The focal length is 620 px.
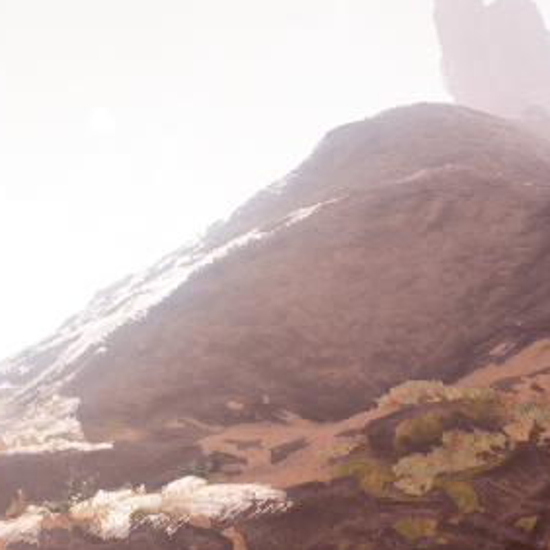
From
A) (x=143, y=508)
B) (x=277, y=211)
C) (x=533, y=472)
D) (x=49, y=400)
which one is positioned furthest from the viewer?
(x=277, y=211)

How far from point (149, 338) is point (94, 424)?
3945mm

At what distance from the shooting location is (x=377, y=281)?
721 inches

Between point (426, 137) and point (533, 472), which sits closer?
point (533, 472)

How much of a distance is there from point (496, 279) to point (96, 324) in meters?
19.6

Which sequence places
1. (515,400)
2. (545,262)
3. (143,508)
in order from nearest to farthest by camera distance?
(143,508), (515,400), (545,262)

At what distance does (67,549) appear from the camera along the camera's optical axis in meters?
9.49

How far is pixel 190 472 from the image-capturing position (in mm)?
12268

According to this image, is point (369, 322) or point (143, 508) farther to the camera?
point (369, 322)

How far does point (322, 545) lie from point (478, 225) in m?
12.6

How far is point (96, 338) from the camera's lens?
2060 centimetres

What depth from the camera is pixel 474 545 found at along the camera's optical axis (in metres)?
7.76

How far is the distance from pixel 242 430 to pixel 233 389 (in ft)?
6.74

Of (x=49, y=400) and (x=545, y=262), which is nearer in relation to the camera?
(x=545, y=262)

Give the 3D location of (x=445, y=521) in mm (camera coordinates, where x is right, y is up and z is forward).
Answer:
(2076, -3043, 8204)

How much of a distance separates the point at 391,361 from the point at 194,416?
529cm

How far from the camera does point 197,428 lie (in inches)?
546

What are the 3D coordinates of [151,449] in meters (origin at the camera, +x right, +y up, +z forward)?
(-2.65, -3.64, 13.21)

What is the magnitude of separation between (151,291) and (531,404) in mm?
20346

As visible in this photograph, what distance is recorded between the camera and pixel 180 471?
1245 centimetres

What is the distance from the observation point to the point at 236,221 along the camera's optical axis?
35.9 metres

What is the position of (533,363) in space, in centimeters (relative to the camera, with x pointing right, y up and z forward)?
(469, -159, 1207)

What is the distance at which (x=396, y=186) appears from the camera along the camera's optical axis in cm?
2148
